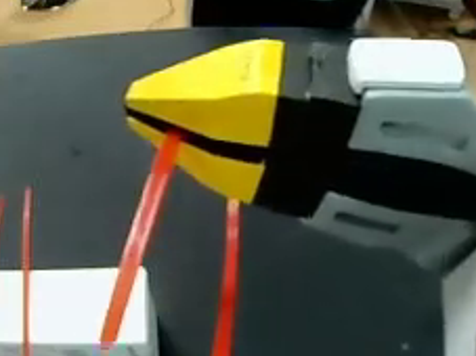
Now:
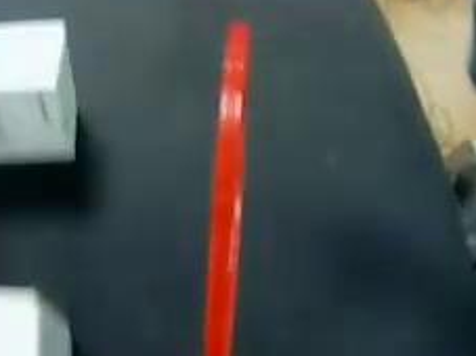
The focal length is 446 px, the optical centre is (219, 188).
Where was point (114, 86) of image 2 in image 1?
[191, 288]
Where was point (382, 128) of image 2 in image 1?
hidden
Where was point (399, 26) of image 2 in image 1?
hidden
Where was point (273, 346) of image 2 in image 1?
out of view
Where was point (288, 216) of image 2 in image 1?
out of view
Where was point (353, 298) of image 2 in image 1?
out of view
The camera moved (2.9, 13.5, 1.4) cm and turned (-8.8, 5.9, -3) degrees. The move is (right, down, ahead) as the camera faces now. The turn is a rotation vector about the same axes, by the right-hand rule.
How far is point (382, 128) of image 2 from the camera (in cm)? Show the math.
Same point in image 1: hidden, so can't triangulate
Estimated depth ≈ 46.9 cm
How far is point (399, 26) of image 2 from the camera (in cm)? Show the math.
Same point in image 1: hidden, so can't triangulate
Estimated depth ≈ 175.8 cm
